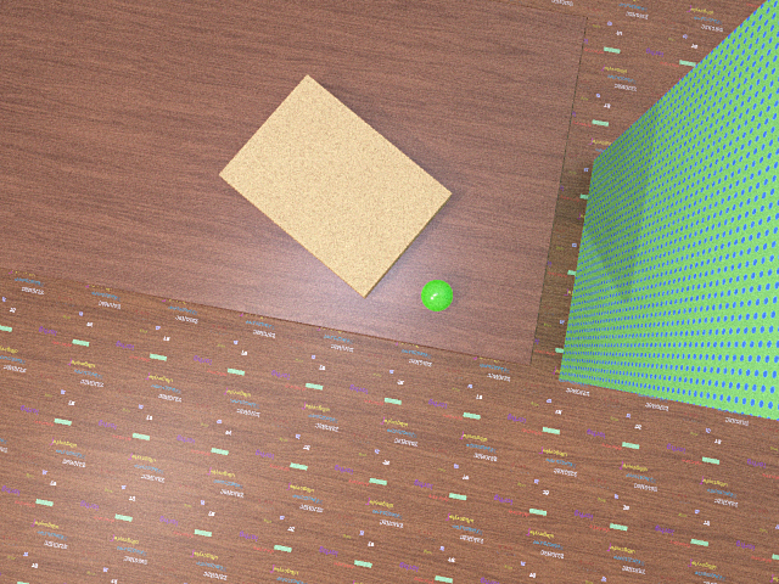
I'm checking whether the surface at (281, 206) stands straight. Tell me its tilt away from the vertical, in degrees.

90°

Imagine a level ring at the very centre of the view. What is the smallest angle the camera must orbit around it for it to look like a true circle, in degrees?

5°

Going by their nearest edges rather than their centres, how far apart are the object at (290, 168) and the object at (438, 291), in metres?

0.051 m

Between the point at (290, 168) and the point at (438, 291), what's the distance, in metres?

0.259 m

